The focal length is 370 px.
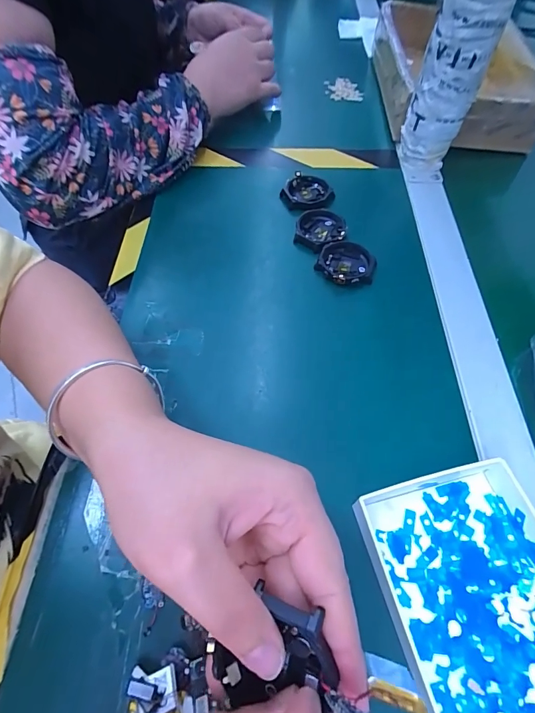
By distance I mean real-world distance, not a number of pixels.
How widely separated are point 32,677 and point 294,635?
0.167m

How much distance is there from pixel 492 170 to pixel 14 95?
0.543m

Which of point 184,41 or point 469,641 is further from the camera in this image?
point 184,41

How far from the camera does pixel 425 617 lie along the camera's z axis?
21.4 cm

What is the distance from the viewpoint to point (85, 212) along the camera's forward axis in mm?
396

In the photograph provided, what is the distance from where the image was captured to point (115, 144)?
0.380m

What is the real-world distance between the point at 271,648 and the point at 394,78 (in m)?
0.616

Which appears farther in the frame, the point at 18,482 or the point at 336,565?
the point at 18,482

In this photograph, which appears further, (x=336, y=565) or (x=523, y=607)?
(x=523, y=607)

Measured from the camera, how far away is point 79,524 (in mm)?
242

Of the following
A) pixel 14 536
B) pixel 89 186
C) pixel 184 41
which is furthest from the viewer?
pixel 184 41

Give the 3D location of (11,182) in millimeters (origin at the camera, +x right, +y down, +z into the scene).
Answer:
(-239, -163, 350)

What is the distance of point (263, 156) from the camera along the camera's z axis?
0.469 meters

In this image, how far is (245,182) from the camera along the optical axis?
45.4cm

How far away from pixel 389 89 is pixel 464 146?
0.136 meters

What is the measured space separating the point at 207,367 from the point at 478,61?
371mm

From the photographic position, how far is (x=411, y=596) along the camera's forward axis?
22.0 cm

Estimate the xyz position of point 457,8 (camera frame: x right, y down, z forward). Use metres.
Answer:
(0.159, -0.292, 0.314)

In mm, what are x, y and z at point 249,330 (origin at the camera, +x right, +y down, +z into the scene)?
(-16, -22, 327)

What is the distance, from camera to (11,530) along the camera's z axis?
0.285 m

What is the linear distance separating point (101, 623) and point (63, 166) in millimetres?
376

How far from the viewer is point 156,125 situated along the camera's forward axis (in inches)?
16.20

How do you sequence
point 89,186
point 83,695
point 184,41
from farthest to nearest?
point 184,41
point 89,186
point 83,695
